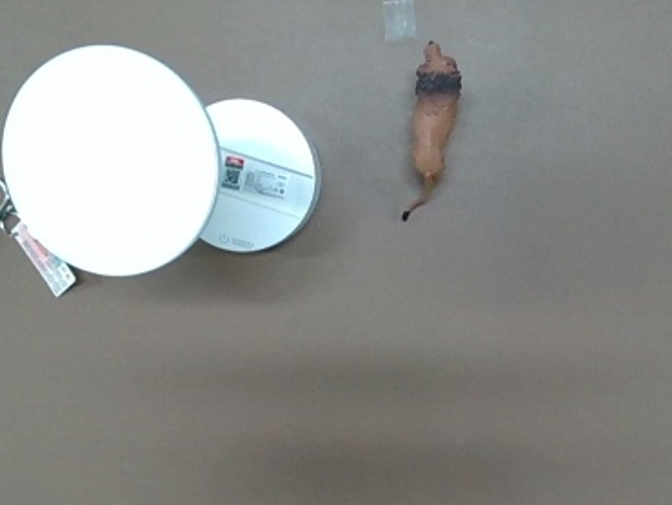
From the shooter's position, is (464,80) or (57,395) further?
(57,395)

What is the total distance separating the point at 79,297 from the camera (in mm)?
615

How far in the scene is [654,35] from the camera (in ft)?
1.81

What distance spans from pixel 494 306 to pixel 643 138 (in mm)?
176

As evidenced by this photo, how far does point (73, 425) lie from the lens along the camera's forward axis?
0.63m

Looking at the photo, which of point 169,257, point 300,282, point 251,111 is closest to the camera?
point 169,257

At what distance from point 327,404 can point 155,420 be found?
0.510 ft

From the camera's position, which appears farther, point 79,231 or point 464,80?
point 464,80

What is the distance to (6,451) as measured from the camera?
63.5 cm

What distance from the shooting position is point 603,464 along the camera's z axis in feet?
1.91

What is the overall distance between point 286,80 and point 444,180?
150 millimetres

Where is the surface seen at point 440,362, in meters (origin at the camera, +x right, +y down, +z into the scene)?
(0.089, 0.094, 0.589)

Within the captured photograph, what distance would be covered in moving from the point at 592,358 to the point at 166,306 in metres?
0.36

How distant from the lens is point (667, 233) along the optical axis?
1.848 feet

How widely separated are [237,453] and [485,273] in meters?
0.27

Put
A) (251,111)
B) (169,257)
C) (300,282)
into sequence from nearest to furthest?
1. (169,257)
2. (251,111)
3. (300,282)

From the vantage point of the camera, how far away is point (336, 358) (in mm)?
598

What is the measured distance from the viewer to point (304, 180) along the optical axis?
564 millimetres

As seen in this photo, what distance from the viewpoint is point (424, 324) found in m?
0.59

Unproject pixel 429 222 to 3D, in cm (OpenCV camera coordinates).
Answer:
(7.7, -2.4, 58.1)

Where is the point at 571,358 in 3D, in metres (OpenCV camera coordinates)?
(0.197, 0.089, 0.578)

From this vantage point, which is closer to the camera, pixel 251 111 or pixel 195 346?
pixel 251 111

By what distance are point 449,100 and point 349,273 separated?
162 mm
